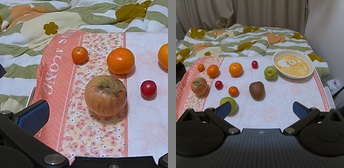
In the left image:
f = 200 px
Q: Would a ruler show the wrinkled brown apple near (105, 95) as wider than 0.05 m? Reply YES or NO.
A: YES
Q: Based on this photo, what's the distance between the striped flowered duvet near (101, 3) and the wrinkled brown apple near (105, 95)?
A: around 0.774 m
Q: Which is nearer to the camera, would you say: the wrinkled brown apple near (105, 95) or the striped flowered duvet near (101, 3)?
A: the wrinkled brown apple
